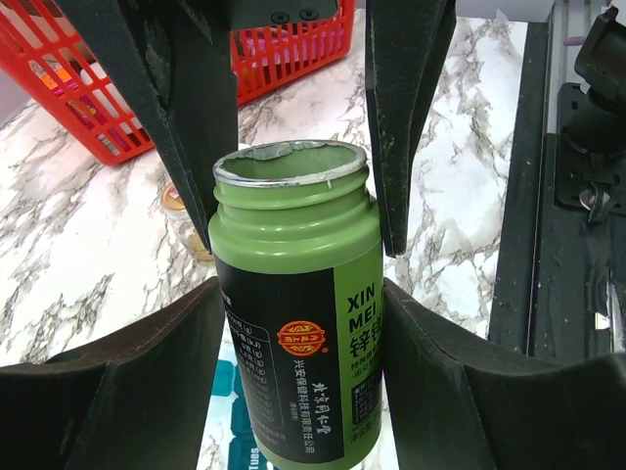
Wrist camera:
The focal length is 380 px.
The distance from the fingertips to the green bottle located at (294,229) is 0.06 m.
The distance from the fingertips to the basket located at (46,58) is 0.38 m.
